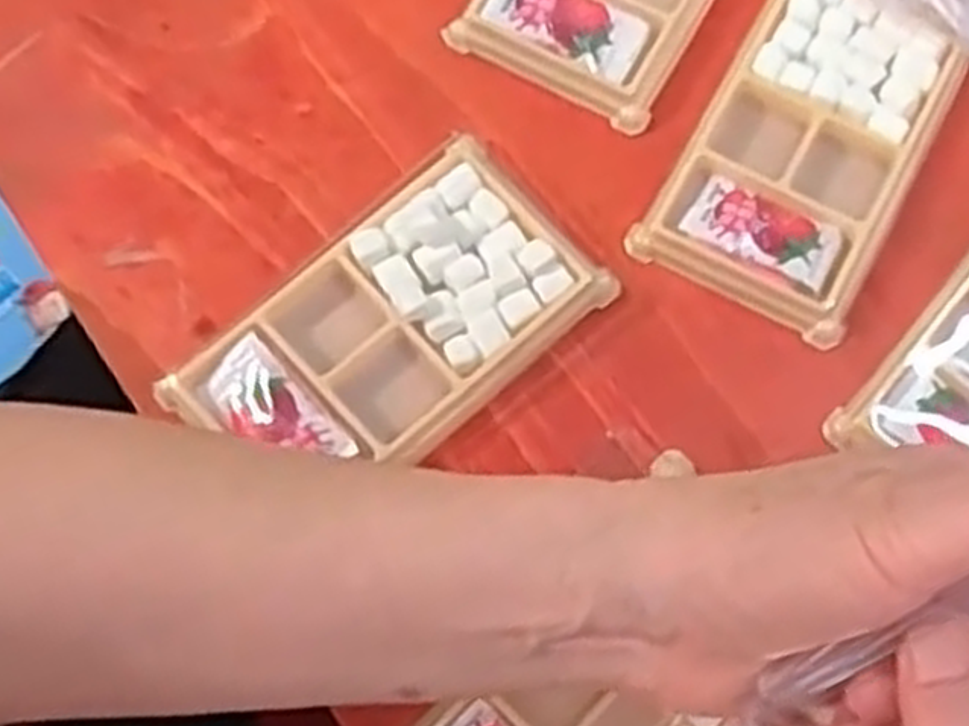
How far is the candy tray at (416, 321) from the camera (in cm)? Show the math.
Edges: (200, 426), (507, 175)
True size ≈ 13.4 cm
Size in the image = √((507 − 200)² + (426 − 175)²) = 397 px
Focal length ≈ 1220 px
Distance from the camera = focal length × true size ÷ size in the image = 1220 × 13.4 ÷ 397 = 41.2 cm
